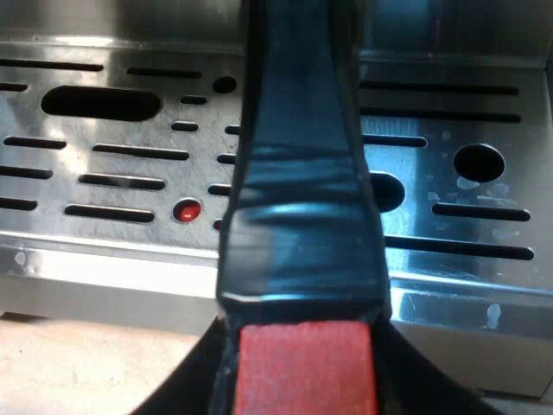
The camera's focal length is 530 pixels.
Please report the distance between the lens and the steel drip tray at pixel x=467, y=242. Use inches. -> 7.6 inches
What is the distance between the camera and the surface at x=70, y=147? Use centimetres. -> 23.4 centimetres
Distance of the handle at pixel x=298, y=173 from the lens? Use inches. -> 4.0 inches
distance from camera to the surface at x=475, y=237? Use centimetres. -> 19.4 centimetres
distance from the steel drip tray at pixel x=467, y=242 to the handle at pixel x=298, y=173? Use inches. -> 4.5 inches
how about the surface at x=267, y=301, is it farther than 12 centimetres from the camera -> nope
